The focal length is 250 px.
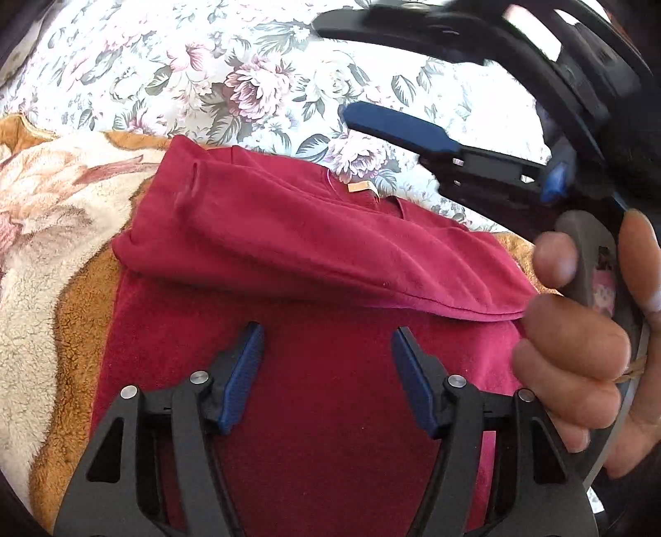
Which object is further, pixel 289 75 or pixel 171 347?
pixel 289 75

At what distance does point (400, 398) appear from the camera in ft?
0.343

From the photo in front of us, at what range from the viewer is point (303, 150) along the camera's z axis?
290 mm

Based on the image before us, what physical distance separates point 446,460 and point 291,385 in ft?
0.227

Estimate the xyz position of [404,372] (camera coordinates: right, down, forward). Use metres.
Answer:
(0.031, 0.041, 0.095)

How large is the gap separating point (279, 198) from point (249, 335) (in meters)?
0.071

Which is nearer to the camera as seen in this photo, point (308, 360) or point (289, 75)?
point (308, 360)

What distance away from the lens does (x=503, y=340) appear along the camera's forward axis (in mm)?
166

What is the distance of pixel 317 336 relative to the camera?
117 mm

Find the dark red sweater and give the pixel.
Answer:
(313, 256)

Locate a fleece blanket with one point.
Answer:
[46,297]

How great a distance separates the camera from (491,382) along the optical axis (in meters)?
0.135

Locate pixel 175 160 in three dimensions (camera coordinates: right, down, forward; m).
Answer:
(-0.118, -0.086, 0.160)

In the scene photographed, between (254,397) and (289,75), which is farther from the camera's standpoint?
(289,75)

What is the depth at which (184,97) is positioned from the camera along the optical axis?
21.7 cm

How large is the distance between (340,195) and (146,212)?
0.191 metres

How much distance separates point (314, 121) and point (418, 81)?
0.178m

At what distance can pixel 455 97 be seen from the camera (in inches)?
11.93

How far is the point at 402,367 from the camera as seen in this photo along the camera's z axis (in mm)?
98
